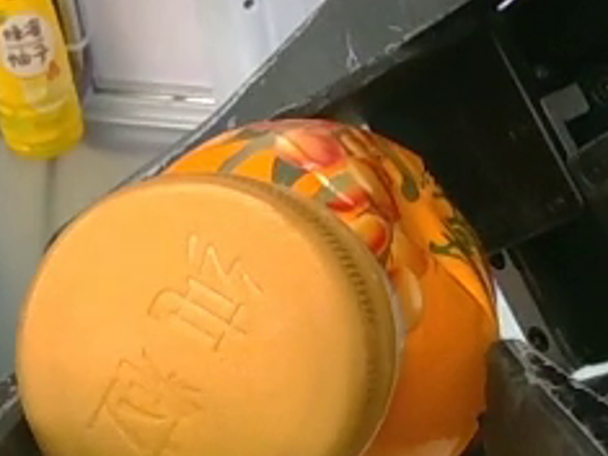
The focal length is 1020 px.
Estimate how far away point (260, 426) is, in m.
0.106
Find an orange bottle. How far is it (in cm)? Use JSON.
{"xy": [260, 335], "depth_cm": 10.7}
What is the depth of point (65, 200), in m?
0.814
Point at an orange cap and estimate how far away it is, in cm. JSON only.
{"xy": [208, 361], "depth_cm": 10.8}
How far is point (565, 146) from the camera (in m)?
0.165
